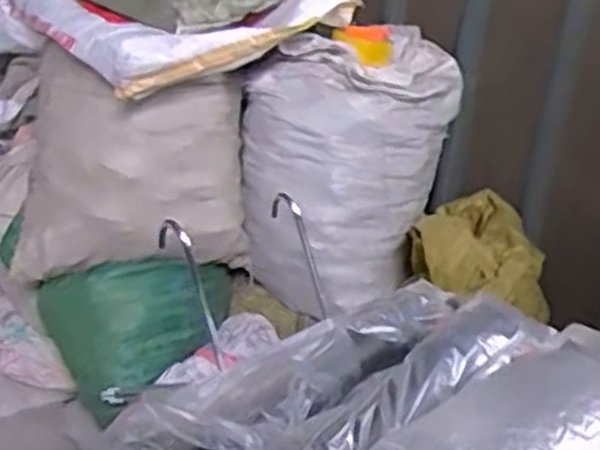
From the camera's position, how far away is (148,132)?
1.546 metres

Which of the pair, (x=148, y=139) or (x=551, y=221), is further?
(x=551, y=221)

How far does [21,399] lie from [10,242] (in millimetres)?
366

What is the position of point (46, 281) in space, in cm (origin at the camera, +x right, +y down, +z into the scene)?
(-50.3, 11.3, 157.2)

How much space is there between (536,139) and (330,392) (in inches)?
43.56

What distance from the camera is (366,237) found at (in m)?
1.631

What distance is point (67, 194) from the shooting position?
1.528 m

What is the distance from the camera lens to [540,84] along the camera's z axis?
1.678 metres

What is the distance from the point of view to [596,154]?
1.626 meters

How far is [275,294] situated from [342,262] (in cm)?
20.6

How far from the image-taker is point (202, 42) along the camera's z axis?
139.6 centimetres

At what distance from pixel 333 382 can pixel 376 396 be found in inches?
4.17

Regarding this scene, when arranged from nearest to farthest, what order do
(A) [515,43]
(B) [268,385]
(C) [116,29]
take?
(B) [268,385]
(C) [116,29]
(A) [515,43]

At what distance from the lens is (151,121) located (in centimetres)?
153.8

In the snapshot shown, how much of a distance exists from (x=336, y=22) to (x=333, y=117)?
0.198 metres

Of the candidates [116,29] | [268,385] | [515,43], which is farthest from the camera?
[515,43]

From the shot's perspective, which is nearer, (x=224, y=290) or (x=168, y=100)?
(x=168, y=100)

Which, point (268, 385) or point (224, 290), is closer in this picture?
point (268, 385)

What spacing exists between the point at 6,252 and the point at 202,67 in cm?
60.6

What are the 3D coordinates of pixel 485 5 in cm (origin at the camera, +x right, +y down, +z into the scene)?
(39.5, -46.7, 170.6)

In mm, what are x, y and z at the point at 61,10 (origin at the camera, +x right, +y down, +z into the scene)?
(-479, -429, 1622)

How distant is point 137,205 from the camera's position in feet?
5.064

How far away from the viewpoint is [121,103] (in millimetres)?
1502
